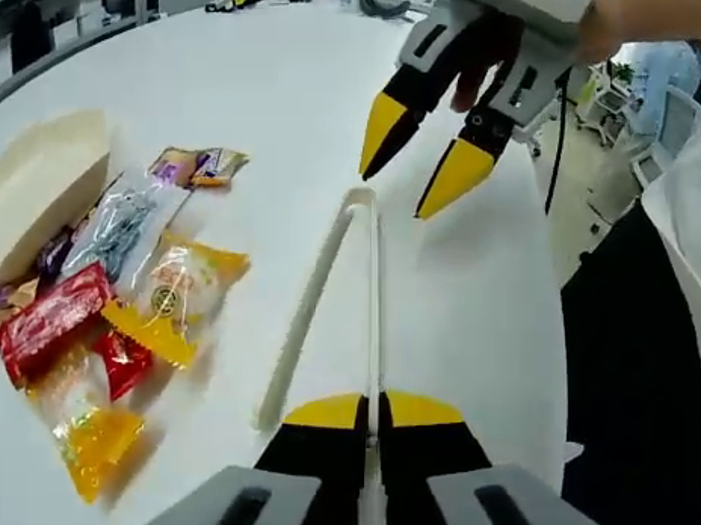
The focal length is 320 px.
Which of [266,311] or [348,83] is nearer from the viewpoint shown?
[266,311]

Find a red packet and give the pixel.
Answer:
(52,320)

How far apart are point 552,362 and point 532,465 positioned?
0.061 m

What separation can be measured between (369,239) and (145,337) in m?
0.131

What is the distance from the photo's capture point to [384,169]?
23.5 cm

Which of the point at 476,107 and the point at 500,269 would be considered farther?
the point at 500,269

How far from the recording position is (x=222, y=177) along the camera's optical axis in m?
0.199

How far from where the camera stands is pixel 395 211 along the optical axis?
20.6 centimetres

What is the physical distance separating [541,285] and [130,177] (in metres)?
0.269

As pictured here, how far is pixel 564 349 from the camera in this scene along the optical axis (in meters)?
0.154

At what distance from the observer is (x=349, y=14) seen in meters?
0.828

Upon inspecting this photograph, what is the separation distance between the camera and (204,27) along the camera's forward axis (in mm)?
582

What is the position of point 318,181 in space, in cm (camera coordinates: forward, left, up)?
(21.5, 2.3, 5.6)

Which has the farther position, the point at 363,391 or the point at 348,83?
the point at 348,83

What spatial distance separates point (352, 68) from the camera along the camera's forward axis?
15.34 inches

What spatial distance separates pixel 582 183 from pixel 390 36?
2.262m

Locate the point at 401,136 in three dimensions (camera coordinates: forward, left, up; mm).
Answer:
(169, -28, 71)

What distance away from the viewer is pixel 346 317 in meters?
0.153
